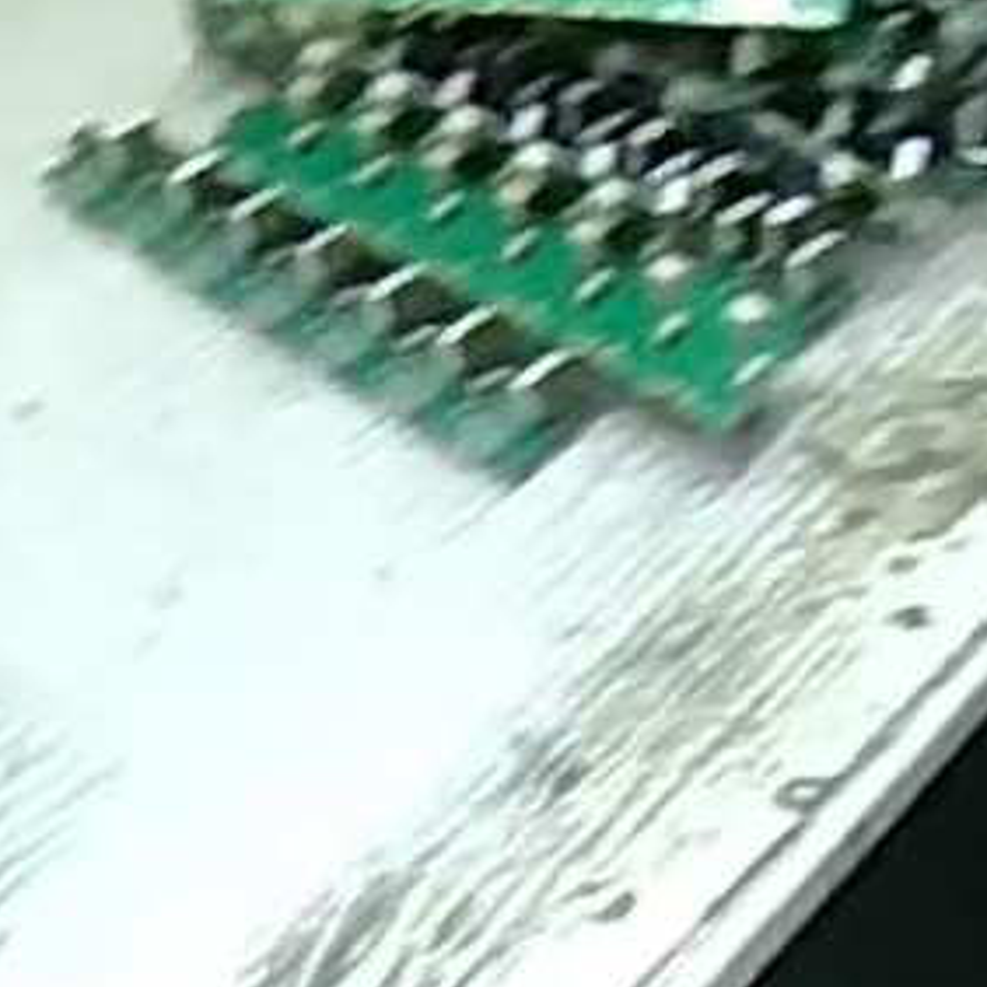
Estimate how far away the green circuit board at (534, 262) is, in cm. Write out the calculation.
Endpoints: (220, 154), (772, 378)
Physical span ≈ 12.7 cm
Apparent span = √((772 − 220)² + (378 − 154)²) = 596 px
Focal length ≈ 2230 px
Depth = focal length × physical span / apparent span = 2230 × 12.7 / 596 = 47.5 cm
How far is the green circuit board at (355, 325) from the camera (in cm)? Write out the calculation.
Endpoints: (65, 146), (573, 437)
Physical span ≈ 12.4 cm
Apparent span = √((573 − 65)² + (437 − 146)²) = 585 px
Depth = focal length × physical span / apparent span = 2230 × 12.4 / 585 = 47.3 cm
